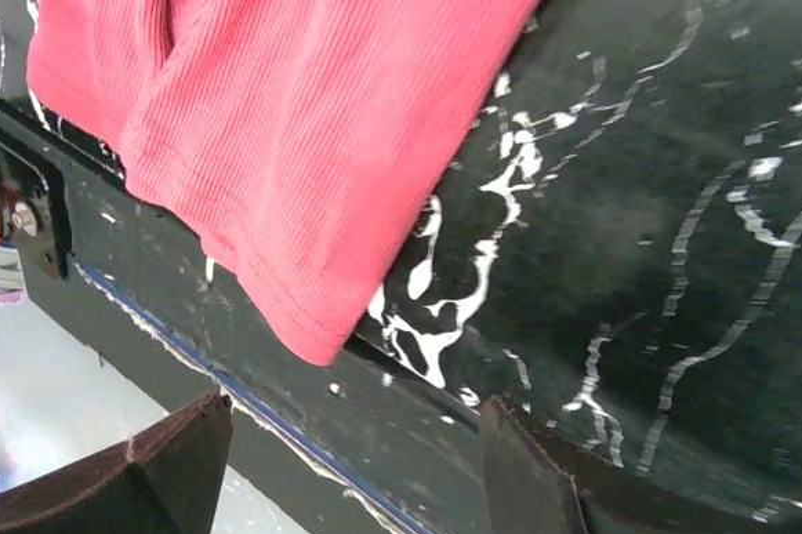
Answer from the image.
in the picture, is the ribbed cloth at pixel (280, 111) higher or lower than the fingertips higher
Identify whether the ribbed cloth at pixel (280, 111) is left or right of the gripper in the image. left
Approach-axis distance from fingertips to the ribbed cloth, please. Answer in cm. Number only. 8.7
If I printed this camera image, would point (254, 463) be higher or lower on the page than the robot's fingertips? lower
